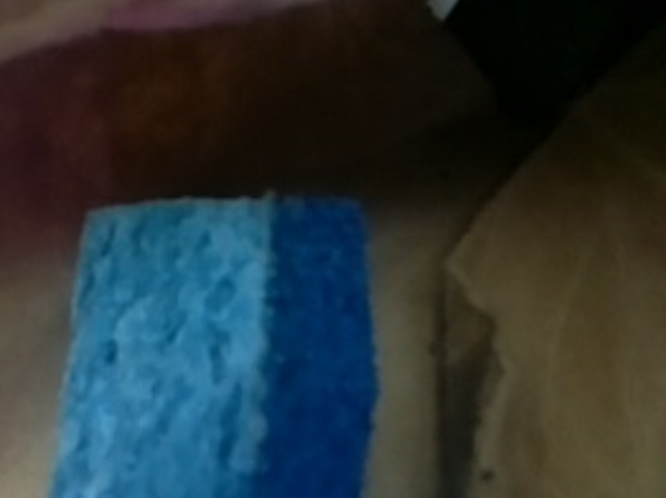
Determine whether the spot at pixel [639, 176] is positioned at a distance of less than 14 centimetres from the camera.
yes
Tell me the distance from the camera to the spot at pixel [608, 496].
8.0 centimetres
In this picture, how far from the camera is the spot at pixel [26, 379]?
7.2 centimetres
the depth at the spot at pixel [489, 194]?
9.0 centimetres
The spot at pixel [352, 184]: less than 15 centimetres from camera?
yes
Is the spot at pixel [646, 415] less than 5 centimetres away from where the picture was taken?
no
Is the spot at pixel [527, 1] nearer than 6 centimetres to the camera or not?
no
Estimate how far the spot at pixel [352, 184] lies from the spot at pixel [26, 379] in the physical scene.
3.7 centimetres
